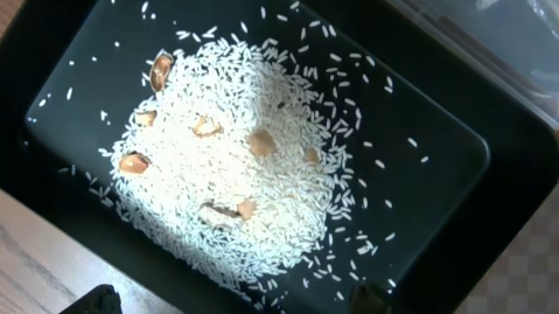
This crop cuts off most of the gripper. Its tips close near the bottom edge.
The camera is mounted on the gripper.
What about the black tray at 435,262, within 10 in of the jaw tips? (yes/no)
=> Yes.
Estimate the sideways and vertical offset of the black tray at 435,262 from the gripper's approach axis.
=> Right 4.9 in; down 3.1 in.
